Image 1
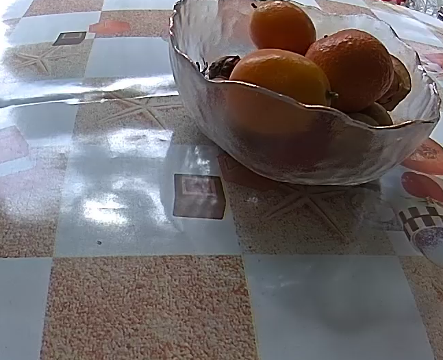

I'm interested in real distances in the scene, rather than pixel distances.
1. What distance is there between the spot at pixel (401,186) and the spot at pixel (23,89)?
204 mm
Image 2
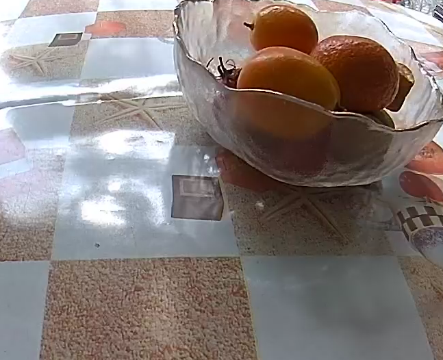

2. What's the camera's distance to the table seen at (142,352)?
114 mm
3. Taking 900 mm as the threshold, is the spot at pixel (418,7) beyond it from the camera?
Yes
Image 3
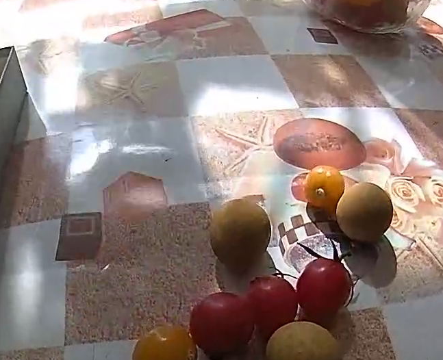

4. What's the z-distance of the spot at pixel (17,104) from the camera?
236 mm
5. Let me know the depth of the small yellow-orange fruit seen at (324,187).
190 mm
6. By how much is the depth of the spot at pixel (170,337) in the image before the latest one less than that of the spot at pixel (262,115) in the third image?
125 mm
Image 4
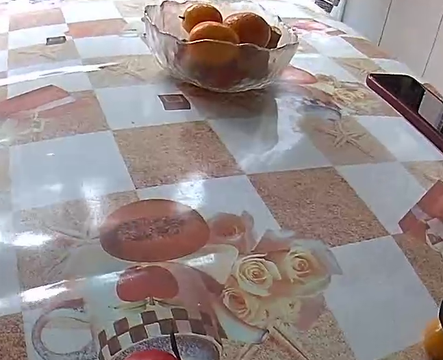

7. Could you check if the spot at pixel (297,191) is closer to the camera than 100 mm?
No
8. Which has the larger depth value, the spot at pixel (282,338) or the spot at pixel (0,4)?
The spot at pixel (0,4)
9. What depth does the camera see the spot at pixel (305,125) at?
314 mm
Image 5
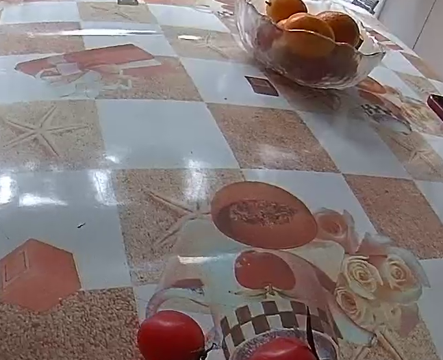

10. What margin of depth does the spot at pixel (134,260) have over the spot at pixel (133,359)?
30 mm
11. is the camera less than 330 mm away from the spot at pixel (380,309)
Yes
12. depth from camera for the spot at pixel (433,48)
1662 mm
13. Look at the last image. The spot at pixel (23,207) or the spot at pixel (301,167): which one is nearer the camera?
The spot at pixel (23,207)
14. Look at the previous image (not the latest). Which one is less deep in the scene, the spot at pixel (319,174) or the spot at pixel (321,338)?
The spot at pixel (321,338)
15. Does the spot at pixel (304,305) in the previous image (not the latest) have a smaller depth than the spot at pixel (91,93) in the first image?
Yes
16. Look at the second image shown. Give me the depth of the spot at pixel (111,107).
208 mm
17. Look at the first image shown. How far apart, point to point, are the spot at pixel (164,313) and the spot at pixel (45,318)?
38 mm
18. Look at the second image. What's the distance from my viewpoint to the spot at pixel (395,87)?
164 mm
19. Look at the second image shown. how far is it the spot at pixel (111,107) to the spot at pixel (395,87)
134 mm
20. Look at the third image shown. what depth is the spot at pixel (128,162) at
214 mm
